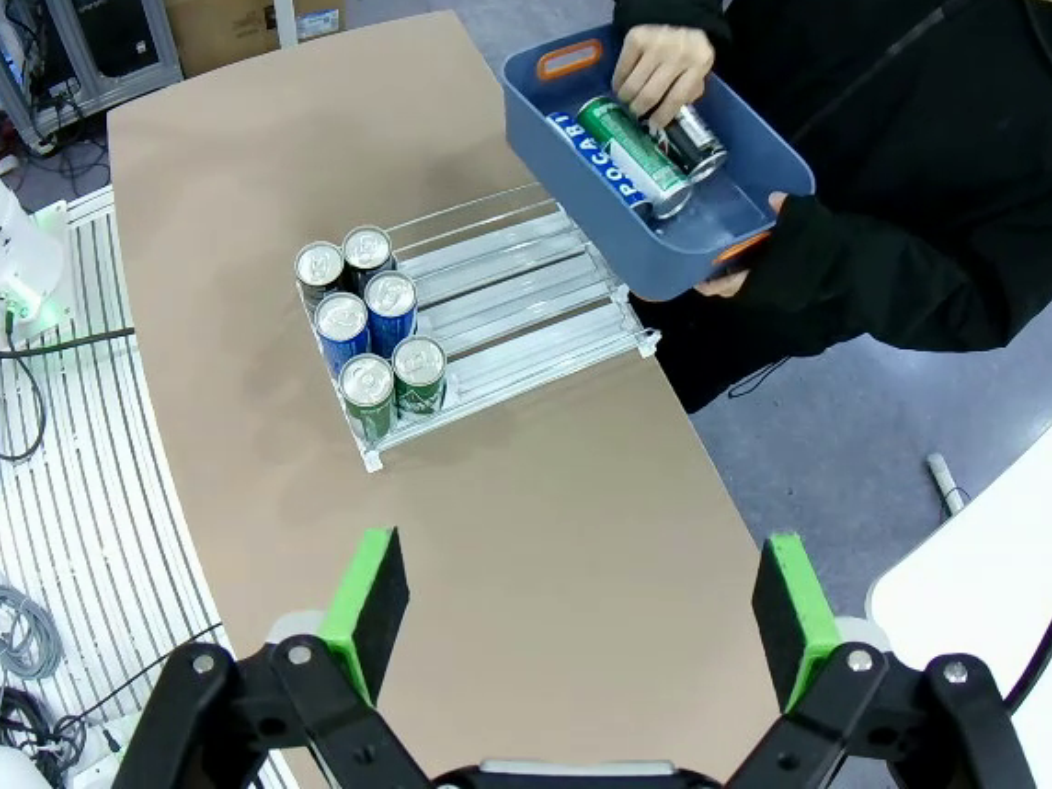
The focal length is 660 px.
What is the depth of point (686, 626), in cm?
71.0
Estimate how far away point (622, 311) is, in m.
0.84
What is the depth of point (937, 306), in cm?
59.0
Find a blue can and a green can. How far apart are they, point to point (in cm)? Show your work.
Blue can: pixel (392, 300), depth ≈ 63.2 cm
Green can: pixel (604, 118), depth ≈ 60.7 cm
Gap in the image plane ≈ 27.0 cm
Depth gap = 63.2 − 60.7 = 2.5 cm
Distance = √(gap in the image plane² + depth gap²) = √(27.0² + 2.5²) = 27.1 cm
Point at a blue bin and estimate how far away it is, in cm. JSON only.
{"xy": [663, 260], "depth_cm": 55.8}
